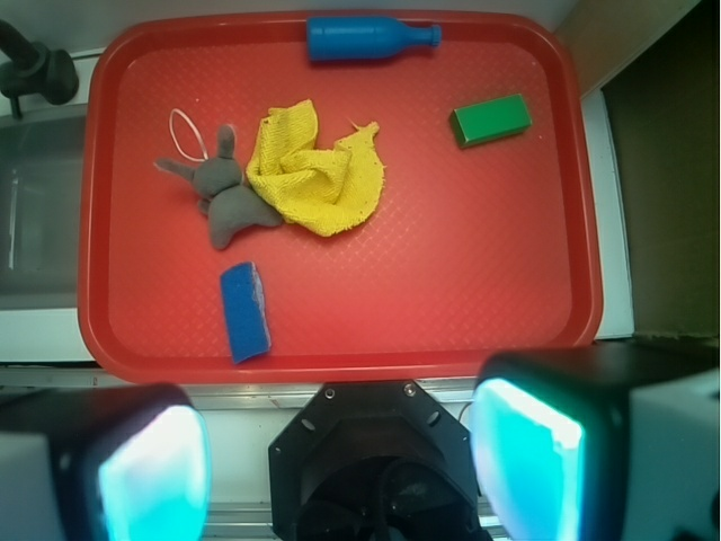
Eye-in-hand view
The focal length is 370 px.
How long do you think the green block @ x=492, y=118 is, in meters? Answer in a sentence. Taking its longest dimension, the green block @ x=492, y=118 measures about 0.067 m.
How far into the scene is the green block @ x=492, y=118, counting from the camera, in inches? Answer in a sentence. From where the picture was taken, the green block @ x=492, y=118 is about 12.1 in away.
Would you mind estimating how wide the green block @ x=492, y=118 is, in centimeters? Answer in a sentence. The green block @ x=492, y=118 measures 3.3 cm across.
